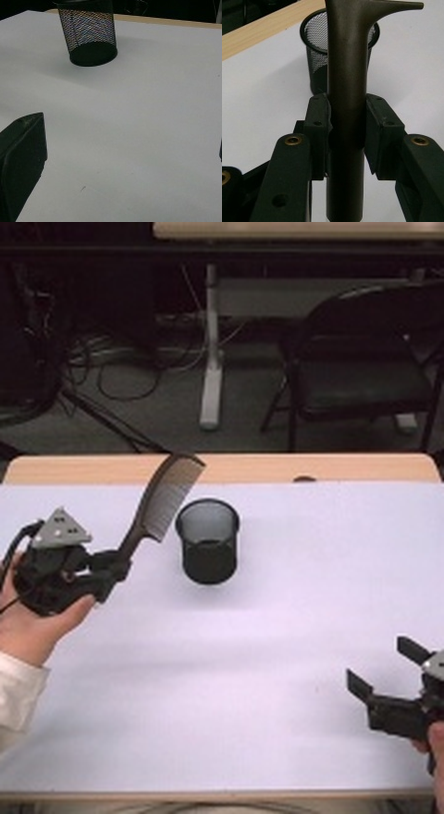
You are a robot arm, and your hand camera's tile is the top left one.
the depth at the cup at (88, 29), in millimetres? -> 308
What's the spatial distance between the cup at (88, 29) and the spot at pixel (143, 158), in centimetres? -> 20.3
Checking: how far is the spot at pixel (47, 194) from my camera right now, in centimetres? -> 18.5
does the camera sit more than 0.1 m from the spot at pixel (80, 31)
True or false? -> True.
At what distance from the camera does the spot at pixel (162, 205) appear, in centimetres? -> 16.6
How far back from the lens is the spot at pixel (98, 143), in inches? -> 8.7
